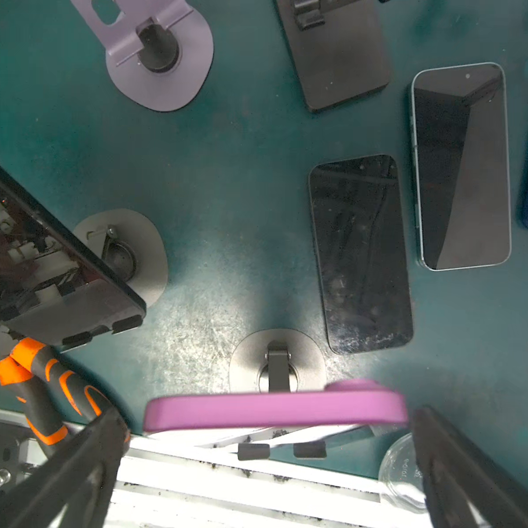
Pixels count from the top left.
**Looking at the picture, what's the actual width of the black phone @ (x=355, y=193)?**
7.1 centimeters.

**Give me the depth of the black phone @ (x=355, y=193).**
24.0 centimeters.

